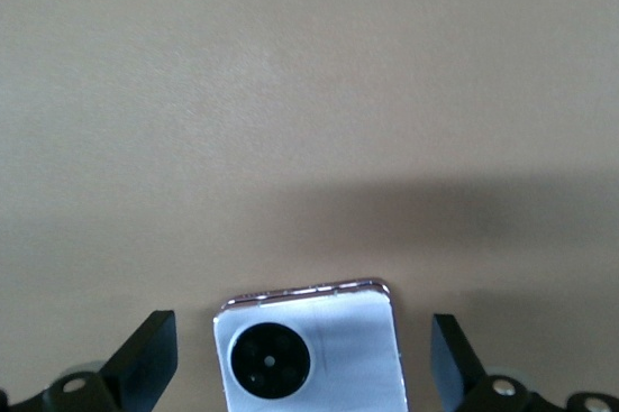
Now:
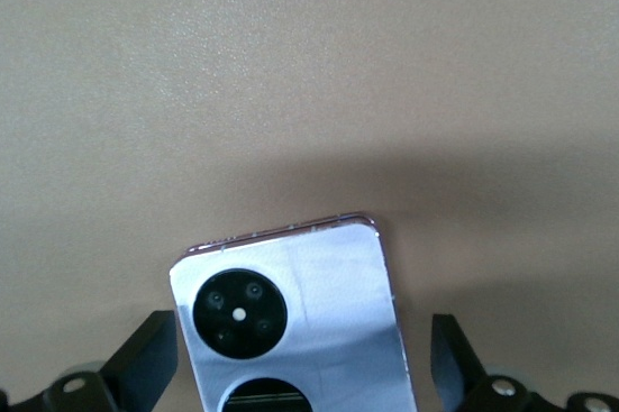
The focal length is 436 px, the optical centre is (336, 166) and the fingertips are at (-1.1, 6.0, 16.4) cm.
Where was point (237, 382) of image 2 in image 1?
out of view
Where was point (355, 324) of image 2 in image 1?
[366, 377]
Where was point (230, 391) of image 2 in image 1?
out of view
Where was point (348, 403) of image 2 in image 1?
out of view
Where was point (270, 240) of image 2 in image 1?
[299, 300]
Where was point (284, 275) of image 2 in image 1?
[309, 331]
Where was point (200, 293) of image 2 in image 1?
[238, 341]
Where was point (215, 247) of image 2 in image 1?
[252, 301]
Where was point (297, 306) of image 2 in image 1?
[318, 357]
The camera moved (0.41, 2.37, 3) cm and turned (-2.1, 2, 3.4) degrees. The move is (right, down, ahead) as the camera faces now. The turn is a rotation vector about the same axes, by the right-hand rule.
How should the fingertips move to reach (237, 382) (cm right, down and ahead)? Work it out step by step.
In image 1: out of view, so can't triangulate
Depth by eye ≈ 15.0 cm
Right of the camera = (x − centre x) × depth / focal length = (237 − 336) × 15.0 / 436 = -3.4 cm
Down from the camera = (y − centre y) × depth / focal length = (382 − 166) × 15.0 / 436 = 7.4 cm
Offset = (right, down, depth) − fingertips = (-3.4, 7.4, 15.0) − (-1.1, 6.0, 16.4) = (-2.3, 1.4, -1.4) cm
If I closed now, would that point be between the fingertips? maybe
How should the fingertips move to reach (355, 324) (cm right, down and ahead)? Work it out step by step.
In image 1: (366, 377)
Lens distortion: small
With the camera's turn undone = (366, 377) rotated by (2.1, -2, -3.4) degrees = (362, 356)
Shift in y = 356 − 324 = 32 px
Pixels from centre = 356 − 166 = 190 px
Depth = (focal length × move down − pixels from centre × move ahead) / shift = (436 × 2.37 − 190 × 3) / 32 = (1033.32 − 570) / 32 = 463.32 / 32 = 14.5 cm
Right of the camera = (x − centre x) × depth / focal length = (355 − 336) × 14.5 / 436 = 0.6 cm
Down from the camera = (y − centre y) × depth / focal length = (324 − 166) × 14.5 / 436 = 5.3 cm
Offset = (right, down, depth) − fingertips = (0.6, 5.3, 14.5) − (-1.1, 6.0, 16.4) = (1.7, -0.7, -1.9) cm
If I closed now, would that point be between the fingertips? yes
